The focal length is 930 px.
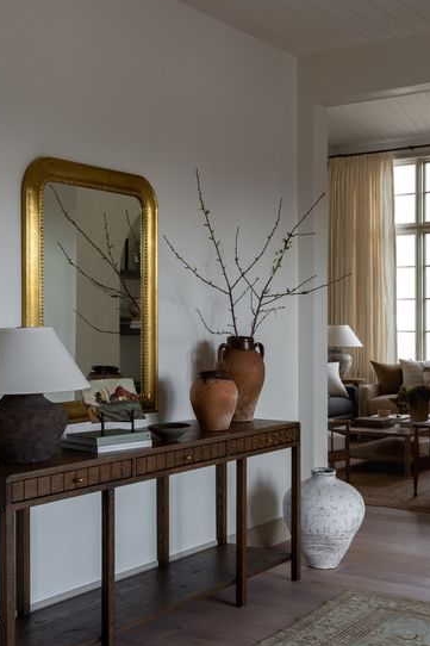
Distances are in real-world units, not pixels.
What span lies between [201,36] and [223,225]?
104cm

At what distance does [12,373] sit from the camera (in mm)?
3323

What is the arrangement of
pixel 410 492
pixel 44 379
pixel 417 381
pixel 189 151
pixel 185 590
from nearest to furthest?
pixel 44 379
pixel 185 590
pixel 189 151
pixel 410 492
pixel 417 381

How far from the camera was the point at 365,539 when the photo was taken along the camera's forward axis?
5.71 meters

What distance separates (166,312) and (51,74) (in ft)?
4.41

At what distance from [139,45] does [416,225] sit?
708cm

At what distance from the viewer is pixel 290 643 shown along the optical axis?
12.7 ft

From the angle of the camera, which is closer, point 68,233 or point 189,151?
point 68,233

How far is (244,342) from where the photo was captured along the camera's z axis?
4860 mm

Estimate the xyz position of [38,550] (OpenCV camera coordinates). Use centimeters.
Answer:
(-77, 99, 405)

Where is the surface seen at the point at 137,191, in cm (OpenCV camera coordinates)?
(-38, -65, 459)

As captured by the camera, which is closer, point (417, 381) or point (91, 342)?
point (91, 342)

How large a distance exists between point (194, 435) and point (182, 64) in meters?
2.02

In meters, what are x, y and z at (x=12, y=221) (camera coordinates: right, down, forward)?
(-0.85, -0.43, 3.92)

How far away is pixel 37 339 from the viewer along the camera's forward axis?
11.3ft

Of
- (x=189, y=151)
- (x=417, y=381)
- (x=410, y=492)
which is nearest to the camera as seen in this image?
(x=189, y=151)

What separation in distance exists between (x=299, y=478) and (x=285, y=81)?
2.51m

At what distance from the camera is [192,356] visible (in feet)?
16.4

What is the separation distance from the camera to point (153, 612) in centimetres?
384

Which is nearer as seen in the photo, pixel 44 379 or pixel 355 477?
pixel 44 379

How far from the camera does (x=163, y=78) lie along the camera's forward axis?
482cm

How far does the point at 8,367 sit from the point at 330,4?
9.11ft

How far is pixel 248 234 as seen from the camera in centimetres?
549
